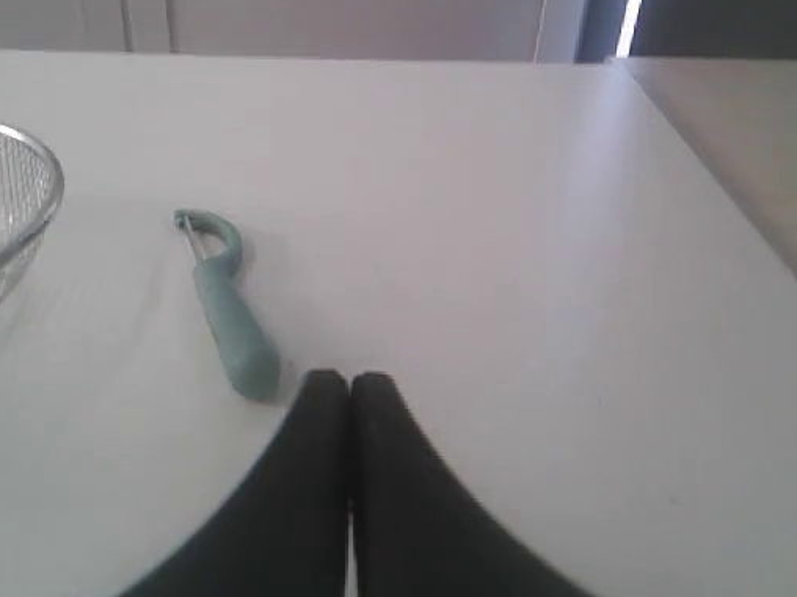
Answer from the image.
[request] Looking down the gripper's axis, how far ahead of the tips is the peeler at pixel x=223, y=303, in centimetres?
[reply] Approximately 24.7 cm.
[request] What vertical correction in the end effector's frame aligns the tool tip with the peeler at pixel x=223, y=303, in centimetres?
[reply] Down by 9.9 cm.
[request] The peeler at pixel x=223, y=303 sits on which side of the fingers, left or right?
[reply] Left.
